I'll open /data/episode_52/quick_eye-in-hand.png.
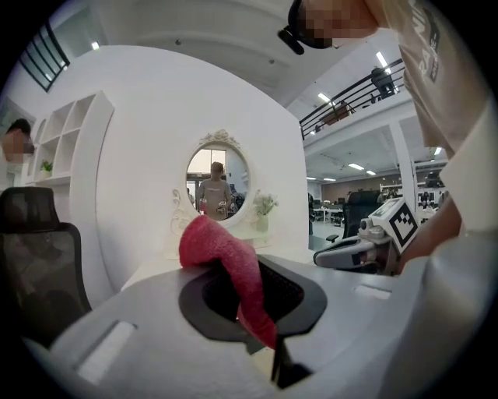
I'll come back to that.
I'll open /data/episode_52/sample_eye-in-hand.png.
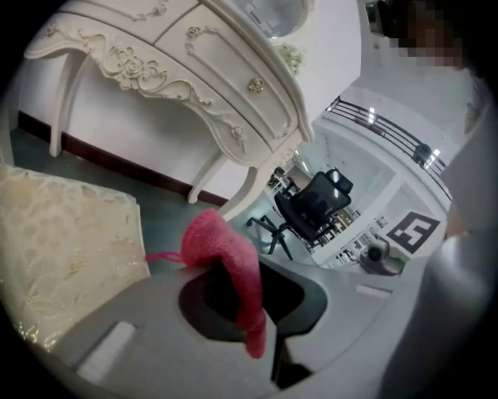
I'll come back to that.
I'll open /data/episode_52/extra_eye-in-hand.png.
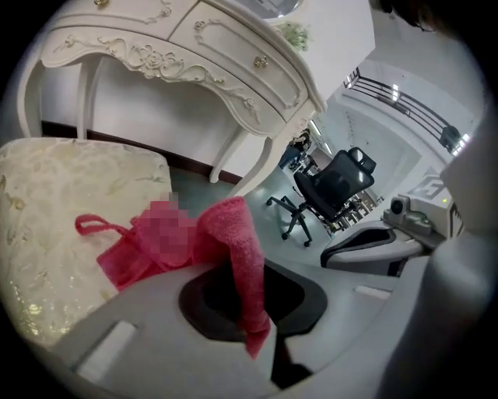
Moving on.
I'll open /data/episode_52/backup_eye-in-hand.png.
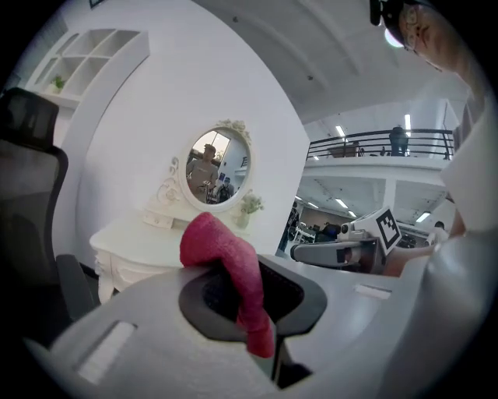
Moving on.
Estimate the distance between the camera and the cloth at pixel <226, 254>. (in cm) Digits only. 7.5
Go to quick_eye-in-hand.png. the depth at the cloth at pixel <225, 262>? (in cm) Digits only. 7.0
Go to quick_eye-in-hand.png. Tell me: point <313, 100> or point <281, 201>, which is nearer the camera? point <281, 201>
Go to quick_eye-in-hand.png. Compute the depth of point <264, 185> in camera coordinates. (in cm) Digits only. 99.4
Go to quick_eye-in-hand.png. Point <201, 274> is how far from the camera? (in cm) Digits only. 6.1
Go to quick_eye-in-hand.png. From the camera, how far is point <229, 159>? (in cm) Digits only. 92.5
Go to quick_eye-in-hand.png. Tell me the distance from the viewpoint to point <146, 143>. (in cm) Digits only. 66.6
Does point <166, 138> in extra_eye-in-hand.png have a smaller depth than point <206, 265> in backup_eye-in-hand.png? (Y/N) N.
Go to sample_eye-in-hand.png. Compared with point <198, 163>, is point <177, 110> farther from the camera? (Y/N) N.
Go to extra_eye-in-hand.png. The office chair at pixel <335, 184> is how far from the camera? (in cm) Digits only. 113.1
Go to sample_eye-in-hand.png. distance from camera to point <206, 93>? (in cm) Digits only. 17.9
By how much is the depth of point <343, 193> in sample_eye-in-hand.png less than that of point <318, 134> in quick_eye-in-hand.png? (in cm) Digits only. 176.8
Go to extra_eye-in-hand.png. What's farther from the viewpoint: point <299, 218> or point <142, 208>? point <299, 218>
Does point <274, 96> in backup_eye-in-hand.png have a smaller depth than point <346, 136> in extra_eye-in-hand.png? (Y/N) Y.
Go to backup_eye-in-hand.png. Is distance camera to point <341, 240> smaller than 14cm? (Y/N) N.
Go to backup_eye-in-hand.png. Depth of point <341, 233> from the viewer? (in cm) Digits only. 18.9
